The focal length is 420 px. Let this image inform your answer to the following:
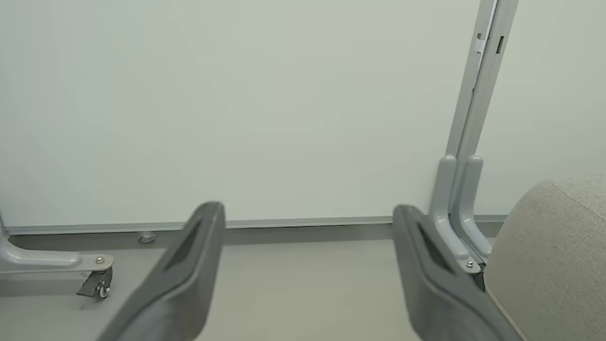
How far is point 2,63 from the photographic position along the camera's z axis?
2.333 ft

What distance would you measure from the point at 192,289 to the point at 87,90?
31.08 inches

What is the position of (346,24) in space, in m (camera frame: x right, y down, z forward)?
(0.082, -0.271, 0.799)

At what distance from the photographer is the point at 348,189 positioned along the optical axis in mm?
946

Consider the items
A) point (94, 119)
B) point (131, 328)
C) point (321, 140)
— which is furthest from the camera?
point (321, 140)

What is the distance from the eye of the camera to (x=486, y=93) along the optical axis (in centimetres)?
90.2

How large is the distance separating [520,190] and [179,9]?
861 millimetres

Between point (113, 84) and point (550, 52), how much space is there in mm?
871

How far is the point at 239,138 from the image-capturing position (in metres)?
0.850

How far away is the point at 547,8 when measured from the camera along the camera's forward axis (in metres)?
0.847

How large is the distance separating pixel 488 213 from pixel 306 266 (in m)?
0.479

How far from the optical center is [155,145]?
2.702 feet

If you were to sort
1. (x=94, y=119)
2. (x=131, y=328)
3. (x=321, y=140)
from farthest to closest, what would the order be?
(x=321, y=140)
(x=94, y=119)
(x=131, y=328)

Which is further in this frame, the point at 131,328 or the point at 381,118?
the point at 381,118

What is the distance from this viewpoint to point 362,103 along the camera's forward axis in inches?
34.23

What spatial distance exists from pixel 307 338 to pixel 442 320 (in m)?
0.717

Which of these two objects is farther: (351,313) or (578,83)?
(578,83)

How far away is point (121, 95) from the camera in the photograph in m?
0.774

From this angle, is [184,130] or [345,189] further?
[345,189]

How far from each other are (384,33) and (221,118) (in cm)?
35.3

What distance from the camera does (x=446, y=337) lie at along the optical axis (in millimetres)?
73

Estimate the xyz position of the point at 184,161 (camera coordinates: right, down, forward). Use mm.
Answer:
(-239, -17, 848)

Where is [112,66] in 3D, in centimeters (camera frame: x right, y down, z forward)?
(-33.9, -18.5, 75.0)
